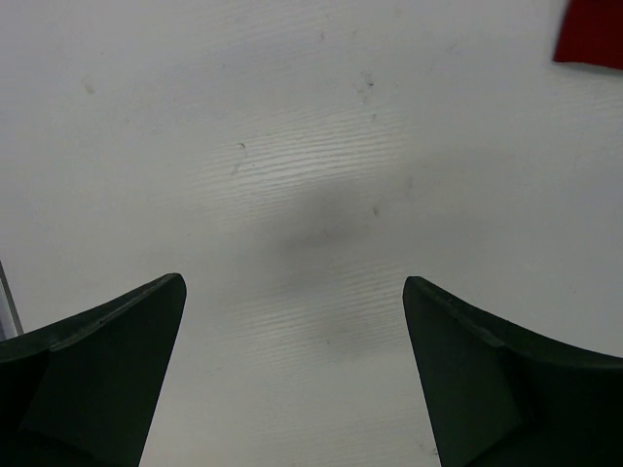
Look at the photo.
What is the distance that the fingertips are from the red cloth located at (591, 33)? I need it in centimeters.
=> roughly 25.9 centimetres
